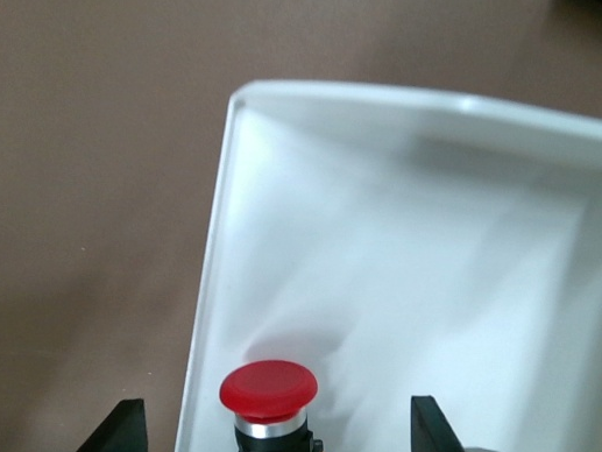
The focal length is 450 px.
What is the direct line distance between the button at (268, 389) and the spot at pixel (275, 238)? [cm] 6.2 centimeters
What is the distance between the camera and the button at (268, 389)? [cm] 18.0 centimeters
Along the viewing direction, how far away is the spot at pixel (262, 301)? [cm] 19.7 centimeters
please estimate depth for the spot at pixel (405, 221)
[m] 0.196 meters
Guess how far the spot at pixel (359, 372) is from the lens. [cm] 20.5 centimeters
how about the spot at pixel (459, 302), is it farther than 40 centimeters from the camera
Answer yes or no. no
